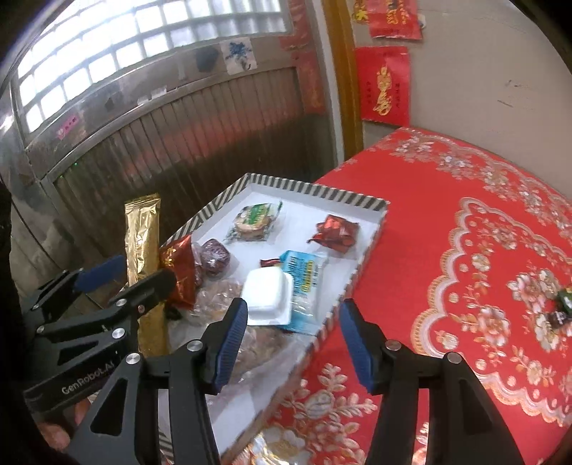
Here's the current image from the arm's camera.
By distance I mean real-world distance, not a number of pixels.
est. distance the spot at pixel (386, 244) to the spot at pixel (166, 199) ... 16 in.
d(the spot at pixel (374, 336), the spot at pixel (404, 200)) ... 10 in.
the spot at pixel (386, 244) distance to camera ... 9 in.
viewer distance to the spot at pixel (374, 336) ... 3 in.
Euclidean the spot at pixel (147, 254)–the spot at pixel (273, 407) ... 7 in.
the spot at pixel (404, 200)/the spot at pixel (166, 199) farther from lens ... The spot at pixel (166, 199).
depth reading for the spot at pixel (147, 254) ... 7 in.
